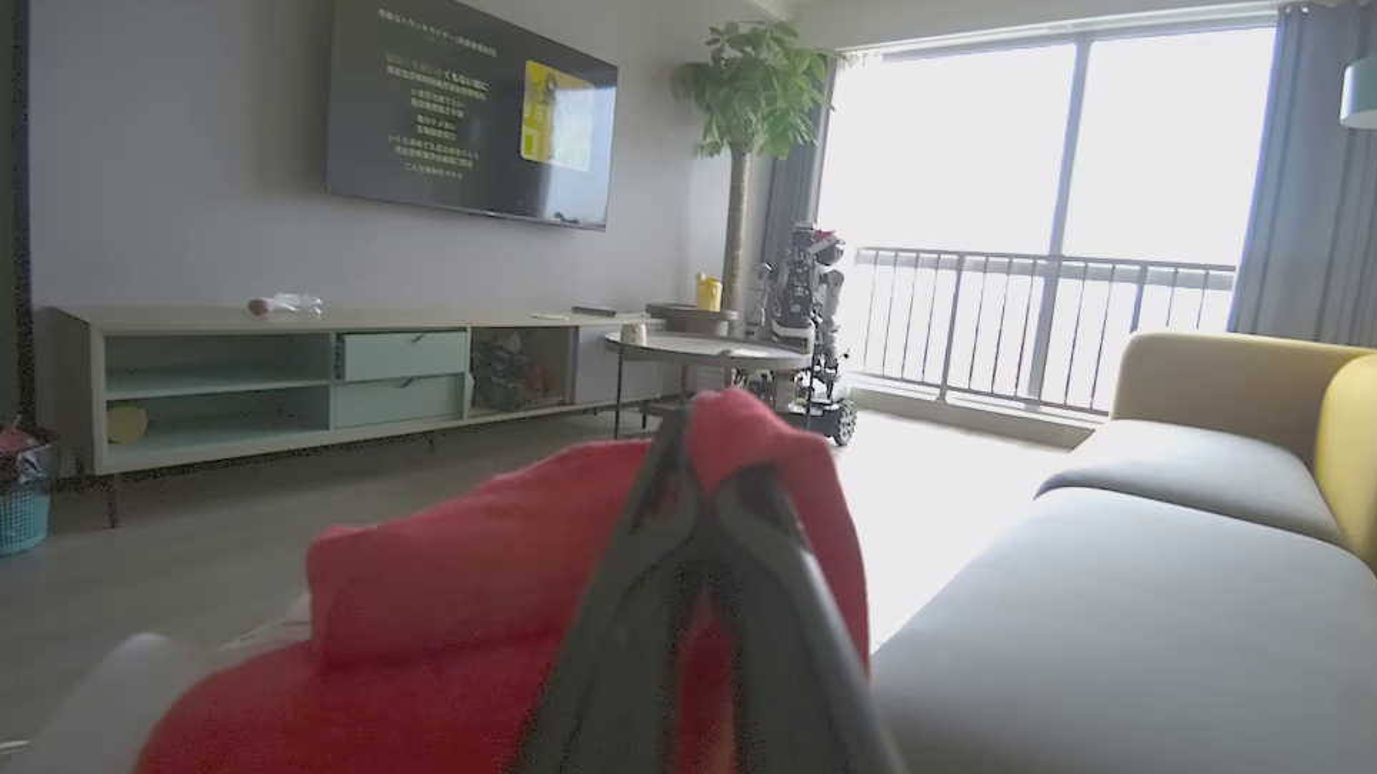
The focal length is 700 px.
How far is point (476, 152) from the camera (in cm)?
265.2
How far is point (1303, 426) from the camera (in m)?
2.20
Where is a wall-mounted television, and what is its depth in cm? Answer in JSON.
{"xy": [469, 96], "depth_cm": 259.7}
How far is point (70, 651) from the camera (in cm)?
118.2
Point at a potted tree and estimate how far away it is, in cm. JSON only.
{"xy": [754, 100], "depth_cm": 350.8}
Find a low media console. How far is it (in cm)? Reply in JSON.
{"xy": [326, 366], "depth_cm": 203.0}
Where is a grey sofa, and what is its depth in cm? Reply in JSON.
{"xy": [1154, 623], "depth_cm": 82.7}
